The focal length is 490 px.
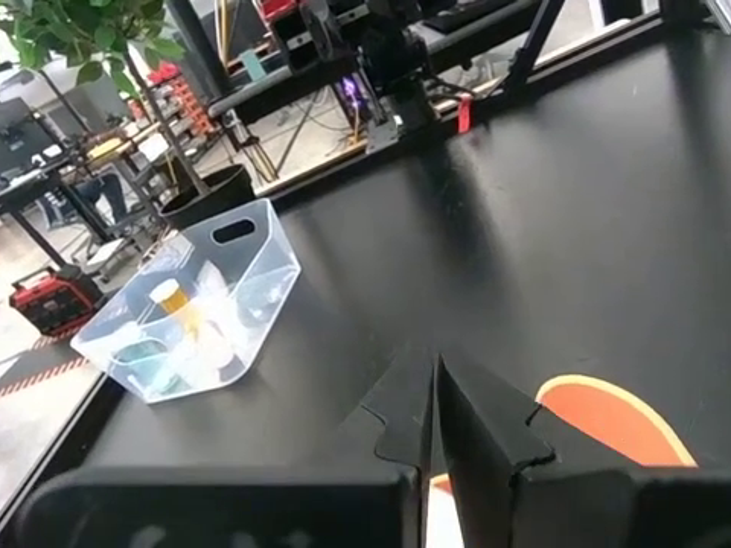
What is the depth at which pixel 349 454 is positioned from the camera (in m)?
0.060

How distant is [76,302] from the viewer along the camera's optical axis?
3072 mm

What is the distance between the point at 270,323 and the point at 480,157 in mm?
241

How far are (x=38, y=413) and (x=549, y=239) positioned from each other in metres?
2.626

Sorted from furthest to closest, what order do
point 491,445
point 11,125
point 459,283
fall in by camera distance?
point 11,125 > point 459,283 > point 491,445

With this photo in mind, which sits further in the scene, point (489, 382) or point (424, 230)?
point (424, 230)

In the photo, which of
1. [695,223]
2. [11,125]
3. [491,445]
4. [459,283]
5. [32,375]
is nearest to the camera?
[491,445]

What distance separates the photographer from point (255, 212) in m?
0.500

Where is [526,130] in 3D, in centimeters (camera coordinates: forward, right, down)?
(45.5, 15.1, -13.5)

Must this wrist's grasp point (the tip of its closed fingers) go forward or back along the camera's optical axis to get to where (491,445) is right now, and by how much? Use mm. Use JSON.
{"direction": "back", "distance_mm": 44}

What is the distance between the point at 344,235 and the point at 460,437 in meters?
0.390

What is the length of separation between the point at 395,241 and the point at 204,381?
188 mm

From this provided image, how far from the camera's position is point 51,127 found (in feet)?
10.578

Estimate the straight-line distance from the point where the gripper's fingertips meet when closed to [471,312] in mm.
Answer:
197

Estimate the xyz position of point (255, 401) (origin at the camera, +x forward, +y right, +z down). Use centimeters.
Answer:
(34.0, -7.5, 8.7)

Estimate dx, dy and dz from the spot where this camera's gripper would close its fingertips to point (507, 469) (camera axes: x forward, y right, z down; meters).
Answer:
(-0.050, 0.002, 0.004)

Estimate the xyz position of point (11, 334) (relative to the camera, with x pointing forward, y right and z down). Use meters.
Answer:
(3.302, -2.308, 0.394)

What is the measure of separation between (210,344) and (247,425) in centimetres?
8.4

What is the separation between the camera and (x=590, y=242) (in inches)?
11.60

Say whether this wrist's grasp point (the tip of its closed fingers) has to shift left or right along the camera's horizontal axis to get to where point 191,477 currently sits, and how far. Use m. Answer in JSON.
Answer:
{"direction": "left", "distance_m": 0.028}

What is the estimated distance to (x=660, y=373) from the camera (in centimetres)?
21.1

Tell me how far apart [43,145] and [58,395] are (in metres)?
1.800

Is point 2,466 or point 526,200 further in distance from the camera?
point 2,466

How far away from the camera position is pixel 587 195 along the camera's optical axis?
13.03 inches

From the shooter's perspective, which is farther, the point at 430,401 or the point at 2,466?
the point at 2,466

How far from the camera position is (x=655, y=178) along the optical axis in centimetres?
31.0

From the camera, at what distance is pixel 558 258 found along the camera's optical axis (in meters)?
0.298
